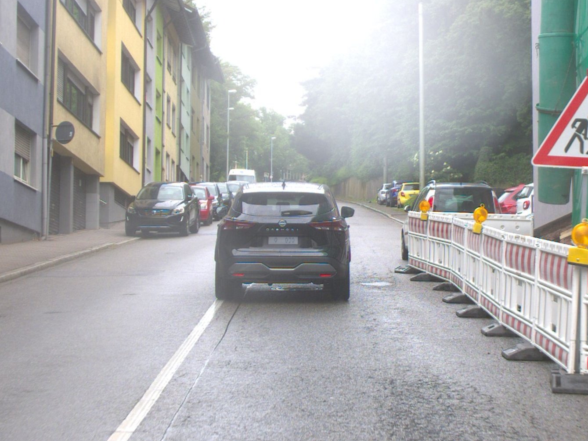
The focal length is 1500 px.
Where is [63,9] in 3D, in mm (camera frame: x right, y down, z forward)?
(-6114, -5560, 39976)

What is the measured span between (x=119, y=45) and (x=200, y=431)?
41566mm

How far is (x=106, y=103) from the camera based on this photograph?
49.4 m

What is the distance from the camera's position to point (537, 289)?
14617 mm

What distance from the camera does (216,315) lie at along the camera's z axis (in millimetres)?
18222

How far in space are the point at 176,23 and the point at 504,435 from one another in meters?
61.0

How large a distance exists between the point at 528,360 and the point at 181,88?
61083 millimetres

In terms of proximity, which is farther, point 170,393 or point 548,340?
point 548,340

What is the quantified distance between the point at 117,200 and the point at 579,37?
3134 centimetres

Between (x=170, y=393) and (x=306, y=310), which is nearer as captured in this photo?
(x=170, y=393)

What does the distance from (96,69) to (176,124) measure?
86.5 feet

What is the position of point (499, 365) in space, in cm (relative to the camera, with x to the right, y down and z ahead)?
(183, 129, 1344)

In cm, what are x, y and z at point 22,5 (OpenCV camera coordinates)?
(-628, -492, 3470)

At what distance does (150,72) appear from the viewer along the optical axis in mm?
60576

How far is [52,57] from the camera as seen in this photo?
38832 millimetres

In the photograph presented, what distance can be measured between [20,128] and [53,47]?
16.5 feet

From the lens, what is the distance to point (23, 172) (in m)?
34.8

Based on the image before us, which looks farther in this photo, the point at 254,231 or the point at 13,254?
the point at 13,254

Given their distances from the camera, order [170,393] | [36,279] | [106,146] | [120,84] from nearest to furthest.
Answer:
[170,393], [36,279], [106,146], [120,84]

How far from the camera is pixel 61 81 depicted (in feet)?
130

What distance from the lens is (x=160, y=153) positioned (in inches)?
2573

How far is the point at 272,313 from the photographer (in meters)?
19.1

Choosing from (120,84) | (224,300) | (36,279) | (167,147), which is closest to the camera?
(224,300)
